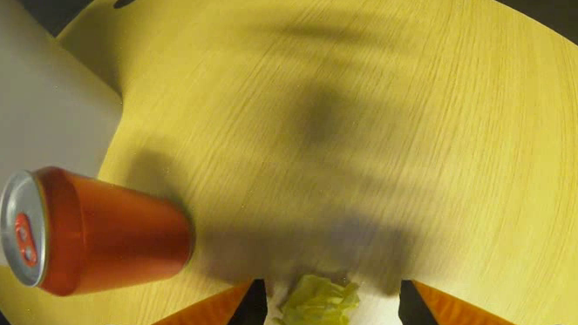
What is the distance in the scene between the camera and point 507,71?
0.175m

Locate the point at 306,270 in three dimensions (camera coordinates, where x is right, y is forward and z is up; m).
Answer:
(0.009, 0.152, -0.072)

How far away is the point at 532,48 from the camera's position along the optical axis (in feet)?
0.587

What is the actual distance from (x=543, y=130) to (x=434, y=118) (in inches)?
4.19

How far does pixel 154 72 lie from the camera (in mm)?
217

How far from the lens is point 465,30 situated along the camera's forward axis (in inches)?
7.53

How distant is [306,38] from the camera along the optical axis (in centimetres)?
20.0

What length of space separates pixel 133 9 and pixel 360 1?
0.912 feet

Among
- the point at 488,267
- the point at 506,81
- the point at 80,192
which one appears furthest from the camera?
the point at 506,81

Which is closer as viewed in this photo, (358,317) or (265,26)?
(358,317)

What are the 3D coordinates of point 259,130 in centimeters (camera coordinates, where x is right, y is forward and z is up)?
(-2.0, 18.2, 2.4)

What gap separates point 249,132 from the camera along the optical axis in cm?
18.3

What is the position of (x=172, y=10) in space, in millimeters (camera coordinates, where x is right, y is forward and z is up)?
(-133, 244, 189)

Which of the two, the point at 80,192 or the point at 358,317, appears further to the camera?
the point at 358,317

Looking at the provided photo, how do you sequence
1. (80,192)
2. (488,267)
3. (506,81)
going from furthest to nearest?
(506,81), (488,267), (80,192)

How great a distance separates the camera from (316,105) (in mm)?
182

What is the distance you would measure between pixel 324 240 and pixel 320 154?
0.059 m

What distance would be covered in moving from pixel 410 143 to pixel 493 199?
0.073 m

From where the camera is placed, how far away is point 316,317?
13.3 centimetres

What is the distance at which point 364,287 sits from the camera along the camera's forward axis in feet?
0.473

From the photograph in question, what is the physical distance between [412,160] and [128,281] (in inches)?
7.09

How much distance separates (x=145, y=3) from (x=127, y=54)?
0.366 ft
